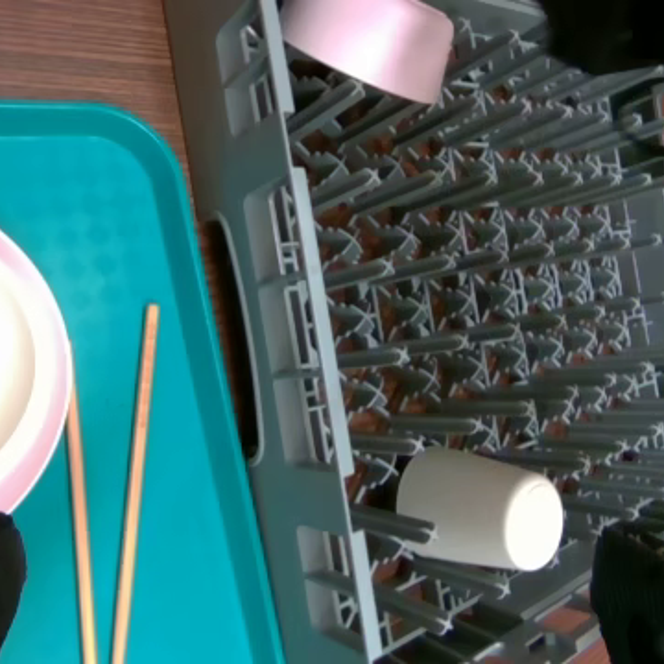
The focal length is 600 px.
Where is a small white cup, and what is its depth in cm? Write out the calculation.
Position in the image: (489, 504)
Opposite edges: (397, 494), (561, 527)
Span in the image = sqrt((561 - 397)^2 + (527 - 494)^2) = 167 px
Actual span ≈ 10.3 cm
Depth = focal length * actual span / span in the image = 600 * 10.3 / 167 = 37.0 cm
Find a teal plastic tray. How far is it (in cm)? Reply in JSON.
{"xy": [63, 168], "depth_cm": 34.0}
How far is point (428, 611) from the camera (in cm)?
35.9
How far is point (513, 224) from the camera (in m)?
0.51
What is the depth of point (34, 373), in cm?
30.9
